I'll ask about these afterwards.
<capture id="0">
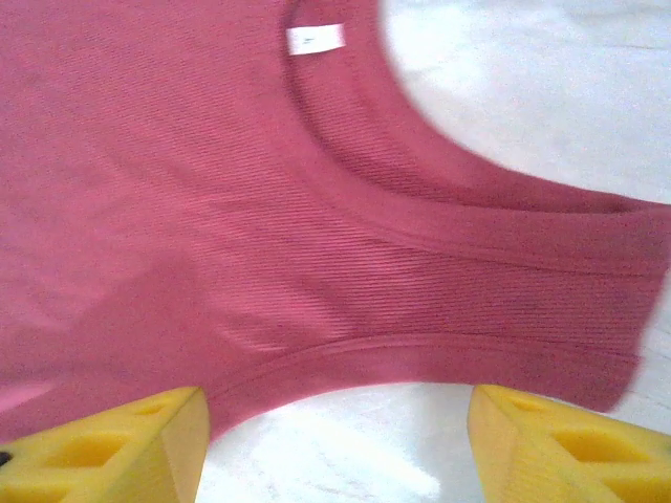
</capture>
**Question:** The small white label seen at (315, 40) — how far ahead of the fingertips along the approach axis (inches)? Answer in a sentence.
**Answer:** The fingertips would come level with the small white label seen at (315, 40) after a forward move of 5.1 in.

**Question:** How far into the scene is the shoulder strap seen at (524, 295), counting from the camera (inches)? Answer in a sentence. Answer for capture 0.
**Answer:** The distance from the camera to the shoulder strap seen at (524, 295) is 6.0 in.

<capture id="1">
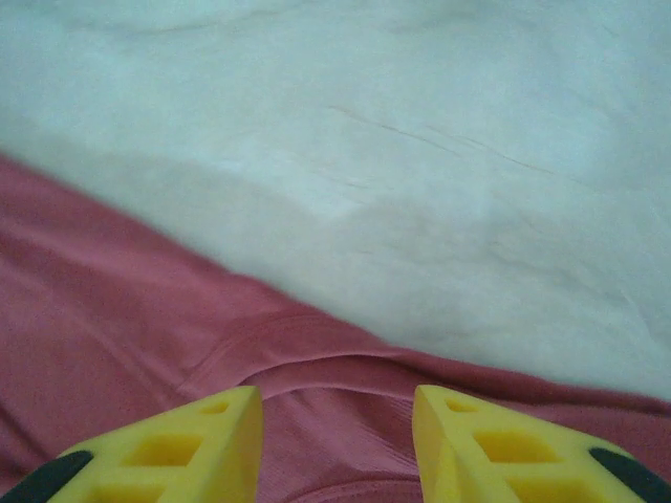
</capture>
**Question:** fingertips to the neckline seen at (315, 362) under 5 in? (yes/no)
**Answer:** yes

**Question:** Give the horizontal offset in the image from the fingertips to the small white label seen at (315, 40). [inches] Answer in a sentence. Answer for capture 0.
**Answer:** Measured left/right from the fingertips, the small white label seen at (315, 40) sits 0.3 in left.

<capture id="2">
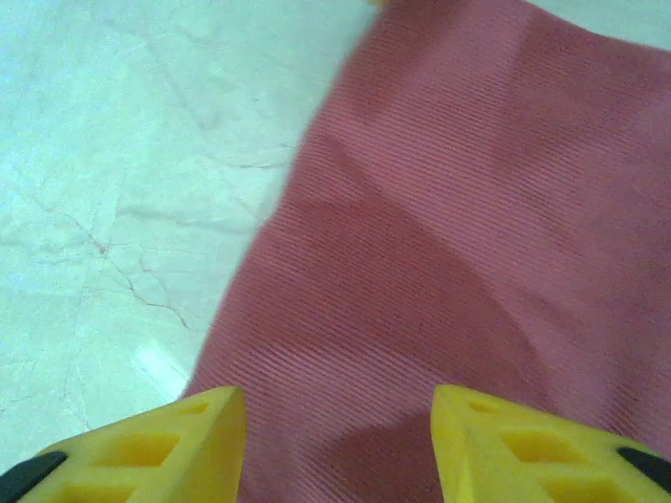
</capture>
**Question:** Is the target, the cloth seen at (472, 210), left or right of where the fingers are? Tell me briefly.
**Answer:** The cloth seen at (472, 210) lies to the gripper's right.

